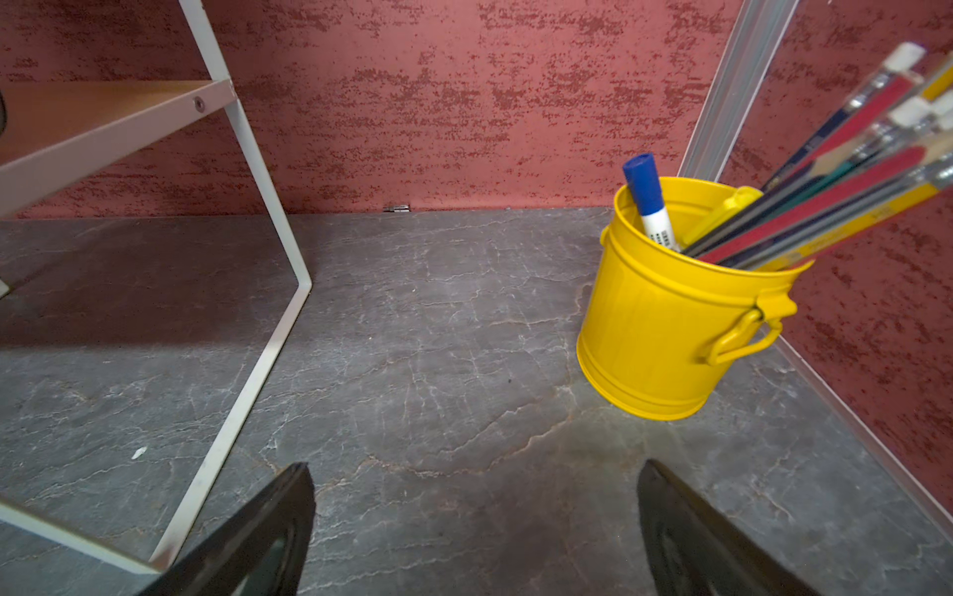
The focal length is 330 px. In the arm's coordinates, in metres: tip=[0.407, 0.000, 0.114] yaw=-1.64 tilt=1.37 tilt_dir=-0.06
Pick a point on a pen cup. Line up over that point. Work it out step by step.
Pen cup: at (676, 313)
Spot straight below the gripper: (477, 589)
Error right in the image ≈ 0.103 m
Error up in the image ≈ 0.085 m
Image right, in the arm's axes = (cos(yaw), sin(yaw)) = (cos(-1.64), sin(-1.64)) = (-0.069, -0.998)
Image up, in the arm's axes = (-sin(yaw), cos(yaw)) = (0.998, -0.069)
Move = error right · image right + error up · image up = 0.103 · (-0.069, -0.998) + 0.085 · (0.998, -0.069) = (0.078, -0.109) m
New position = tip + move = (0.407, 0.000) + (0.078, -0.109) = (0.485, -0.109) m
Distance to move = √(0.078² + (-0.109)²) = 0.134 m
Already lined up (within 0.02 m)? 0.134 ≥ 0.02, so no
